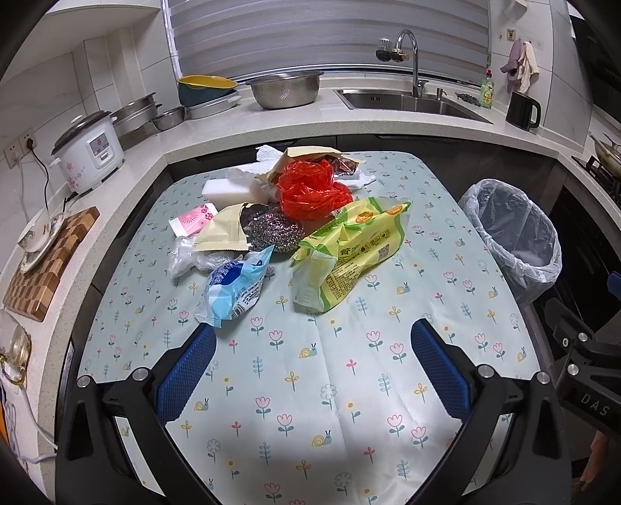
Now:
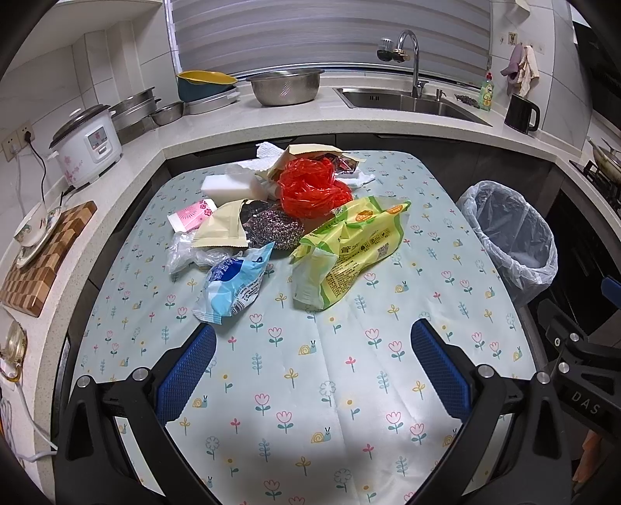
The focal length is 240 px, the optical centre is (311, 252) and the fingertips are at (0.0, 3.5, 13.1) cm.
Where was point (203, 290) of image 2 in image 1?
[204, 294]
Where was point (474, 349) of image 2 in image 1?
[477, 350]
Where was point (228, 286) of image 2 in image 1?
[228, 290]
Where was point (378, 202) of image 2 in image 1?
[378, 203]
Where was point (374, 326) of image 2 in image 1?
[375, 329]
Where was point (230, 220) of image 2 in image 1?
[231, 223]
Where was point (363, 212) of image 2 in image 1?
[363, 213]
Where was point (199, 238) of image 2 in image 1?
[200, 242]
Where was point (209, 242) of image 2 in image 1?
[210, 246]
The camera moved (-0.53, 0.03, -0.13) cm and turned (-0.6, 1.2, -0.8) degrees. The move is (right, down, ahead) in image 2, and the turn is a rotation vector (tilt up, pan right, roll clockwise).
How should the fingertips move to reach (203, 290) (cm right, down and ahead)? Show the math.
Same point in image 1: (204, 294)
Lens distortion: small
Without the rotation = (204, 294) rotated by (0.6, -1.2, 0.8) degrees = (198, 290)
Shift in x = 198 - 203 = -5 px, too small to triangulate
Estimated depth ~ 25.4 cm
Right of the camera ~ -12.4 cm
Down from the camera ~ 4.4 cm
From the fingertips = (right, down, depth) - fingertips = (-12.4, 4.4, 25.4) - (0.0, 3.5, 13.1) = (-12.4, 0.9, 12.3) cm
Would the fingertips close on that exact spot? no
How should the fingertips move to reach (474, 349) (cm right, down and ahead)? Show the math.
Same point in image 1: (477, 350)
Lens distortion: too large to triangulate
Estimated depth ~ 21.6 cm
Right of the camera ~ 19.3 cm
Down from the camera ~ 11.5 cm
From the fingertips = (right, down, depth) - fingertips = (19.3, 11.5, 21.6) - (0.0, 3.5, 13.1) = (19.3, 8.0, 8.5) cm
Would the fingertips close on that exact spot? no
